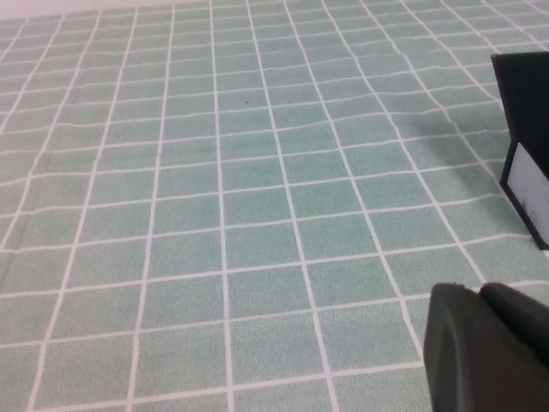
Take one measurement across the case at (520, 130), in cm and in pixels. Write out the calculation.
True size ≈ 11.3 cm
Edge pixels: (520, 53), (520, 215)
Size in the image = 215 − 53 = 162 px
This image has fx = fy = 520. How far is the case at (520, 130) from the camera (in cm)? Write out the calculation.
Depth = focal length × true size / size in the image = 520 × 11.3 / 162 = 36.3 cm
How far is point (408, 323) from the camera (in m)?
0.28
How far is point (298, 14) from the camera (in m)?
0.66
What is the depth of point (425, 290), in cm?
29.4
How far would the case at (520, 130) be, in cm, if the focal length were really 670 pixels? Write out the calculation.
Depth = focal length × true size / size in the image = 670 × 11.3 / 162 = 46.7 cm
